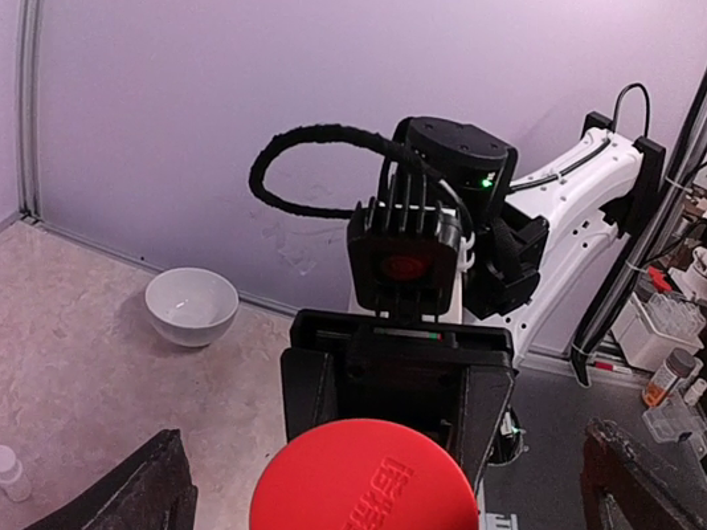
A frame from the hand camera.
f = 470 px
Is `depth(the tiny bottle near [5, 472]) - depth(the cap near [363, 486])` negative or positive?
positive
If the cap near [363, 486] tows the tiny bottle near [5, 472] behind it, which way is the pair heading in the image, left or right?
right
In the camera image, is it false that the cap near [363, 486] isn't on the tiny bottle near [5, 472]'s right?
yes
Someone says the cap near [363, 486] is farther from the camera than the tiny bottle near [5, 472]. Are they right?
no
